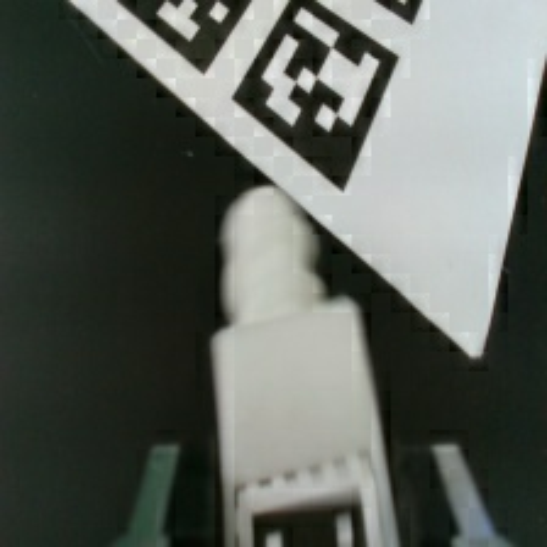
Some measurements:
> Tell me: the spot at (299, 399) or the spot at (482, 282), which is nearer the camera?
the spot at (299, 399)
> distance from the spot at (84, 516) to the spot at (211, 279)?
1.9 inches
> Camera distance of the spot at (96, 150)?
5.3 inches
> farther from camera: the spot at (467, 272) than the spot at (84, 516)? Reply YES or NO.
YES
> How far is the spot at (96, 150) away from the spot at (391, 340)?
4.2 inches
